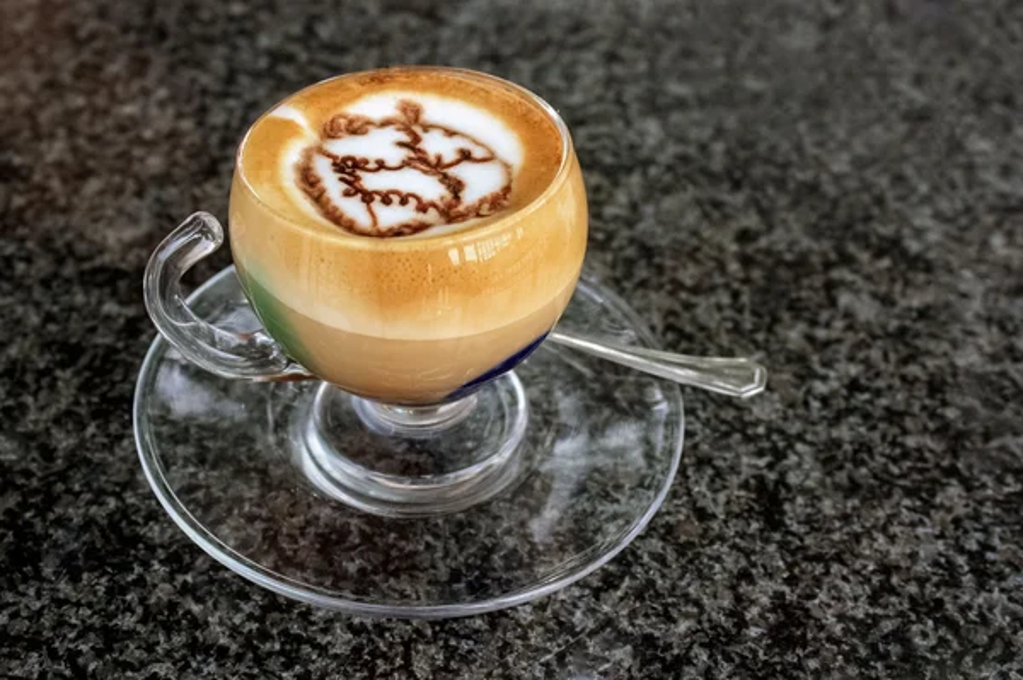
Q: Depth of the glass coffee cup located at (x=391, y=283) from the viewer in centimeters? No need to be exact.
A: 41
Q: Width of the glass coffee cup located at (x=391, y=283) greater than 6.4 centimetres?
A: yes
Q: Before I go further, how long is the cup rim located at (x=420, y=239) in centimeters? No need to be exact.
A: 7
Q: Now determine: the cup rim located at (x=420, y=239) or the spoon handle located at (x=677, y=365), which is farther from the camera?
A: spoon handle
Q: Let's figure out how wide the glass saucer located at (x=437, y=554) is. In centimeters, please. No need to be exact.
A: 13
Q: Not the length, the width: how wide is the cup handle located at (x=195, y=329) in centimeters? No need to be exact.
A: 3
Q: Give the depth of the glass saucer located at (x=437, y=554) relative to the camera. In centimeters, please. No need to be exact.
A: 44
